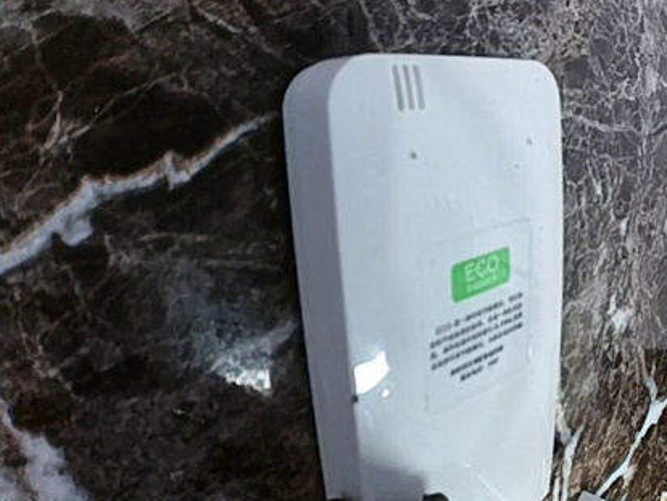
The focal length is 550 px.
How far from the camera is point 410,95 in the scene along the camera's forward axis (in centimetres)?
7.8

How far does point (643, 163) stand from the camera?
0.518 feet

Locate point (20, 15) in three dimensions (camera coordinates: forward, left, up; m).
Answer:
(0.063, 0.044, 0.031)

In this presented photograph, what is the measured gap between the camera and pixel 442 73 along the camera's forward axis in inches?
3.19

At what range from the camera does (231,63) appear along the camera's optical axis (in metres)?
0.081

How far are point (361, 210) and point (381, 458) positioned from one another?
4.1 centimetres

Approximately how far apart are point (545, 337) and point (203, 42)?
0.276 ft

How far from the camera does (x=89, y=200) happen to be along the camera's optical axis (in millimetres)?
73

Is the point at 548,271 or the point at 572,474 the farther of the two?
the point at 572,474

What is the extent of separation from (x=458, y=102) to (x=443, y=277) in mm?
28

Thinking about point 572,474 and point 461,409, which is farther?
point 572,474

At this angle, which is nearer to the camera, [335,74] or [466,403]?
[335,74]

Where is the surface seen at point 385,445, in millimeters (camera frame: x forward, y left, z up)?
(87, -8, -32)

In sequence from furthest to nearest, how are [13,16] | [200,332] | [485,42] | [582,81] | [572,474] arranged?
1. [572,474]
2. [582,81]
3. [485,42]
4. [200,332]
5. [13,16]

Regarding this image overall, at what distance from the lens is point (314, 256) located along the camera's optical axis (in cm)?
8.1

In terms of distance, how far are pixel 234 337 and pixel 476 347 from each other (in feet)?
0.136

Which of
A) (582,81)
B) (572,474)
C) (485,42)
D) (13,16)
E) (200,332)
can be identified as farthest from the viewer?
(572,474)

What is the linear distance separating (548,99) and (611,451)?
0.143m

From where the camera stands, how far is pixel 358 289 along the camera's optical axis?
0.079m

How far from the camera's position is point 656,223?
169 mm

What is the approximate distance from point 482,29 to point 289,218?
6.1cm

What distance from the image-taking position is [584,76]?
0.436ft

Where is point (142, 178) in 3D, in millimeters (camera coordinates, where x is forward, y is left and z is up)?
(77, 28, 10)
